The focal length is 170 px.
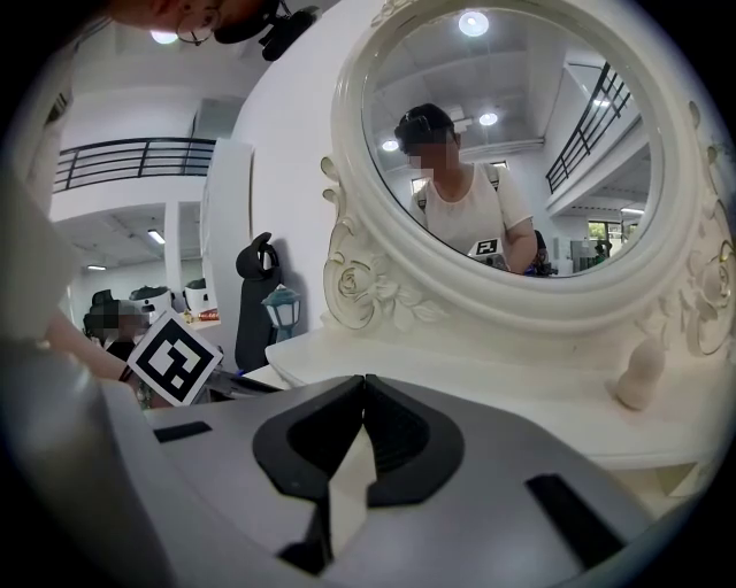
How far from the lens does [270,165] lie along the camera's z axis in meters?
0.702

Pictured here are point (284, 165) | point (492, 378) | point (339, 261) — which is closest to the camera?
point (492, 378)

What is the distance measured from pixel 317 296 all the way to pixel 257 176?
0.943m

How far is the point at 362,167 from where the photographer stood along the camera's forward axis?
224 millimetres

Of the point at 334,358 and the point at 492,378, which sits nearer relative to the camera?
the point at 492,378

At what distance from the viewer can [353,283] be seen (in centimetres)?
26.2

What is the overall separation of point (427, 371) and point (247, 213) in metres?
1.266

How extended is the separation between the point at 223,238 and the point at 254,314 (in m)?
0.601

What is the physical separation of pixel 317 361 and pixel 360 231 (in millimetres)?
199

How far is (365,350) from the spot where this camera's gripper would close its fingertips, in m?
0.149

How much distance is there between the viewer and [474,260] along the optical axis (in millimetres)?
163

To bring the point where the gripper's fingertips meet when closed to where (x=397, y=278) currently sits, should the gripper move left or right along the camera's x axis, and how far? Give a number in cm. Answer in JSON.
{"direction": "right", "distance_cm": 4.5}

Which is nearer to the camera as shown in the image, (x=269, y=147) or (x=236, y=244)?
(x=269, y=147)

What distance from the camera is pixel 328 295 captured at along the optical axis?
31.6 centimetres

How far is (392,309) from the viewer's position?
0.242 meters

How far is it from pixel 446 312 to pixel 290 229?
0.620m

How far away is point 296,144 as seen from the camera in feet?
1.736

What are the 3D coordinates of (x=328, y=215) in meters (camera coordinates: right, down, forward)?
(-0.115, -0.209, 0.458)

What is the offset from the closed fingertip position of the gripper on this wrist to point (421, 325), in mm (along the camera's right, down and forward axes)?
(75, -6, 113)

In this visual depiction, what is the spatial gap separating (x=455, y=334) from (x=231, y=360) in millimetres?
1152

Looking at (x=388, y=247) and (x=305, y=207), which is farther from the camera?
(x=305, y=207)

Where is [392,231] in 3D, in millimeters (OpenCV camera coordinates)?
(29, -73, 209)

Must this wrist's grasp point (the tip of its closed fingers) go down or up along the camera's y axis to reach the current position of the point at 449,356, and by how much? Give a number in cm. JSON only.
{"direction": "down", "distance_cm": 3.2}

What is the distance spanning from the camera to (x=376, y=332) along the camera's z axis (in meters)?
0.267

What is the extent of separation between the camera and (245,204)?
35.70 inches

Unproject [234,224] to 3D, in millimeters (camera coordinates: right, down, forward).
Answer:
(-824, -397, 862)

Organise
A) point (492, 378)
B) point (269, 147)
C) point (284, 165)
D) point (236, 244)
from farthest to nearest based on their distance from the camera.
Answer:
point (236, 244) > point (269, 147) > point (284, 165) > point (492, 378)
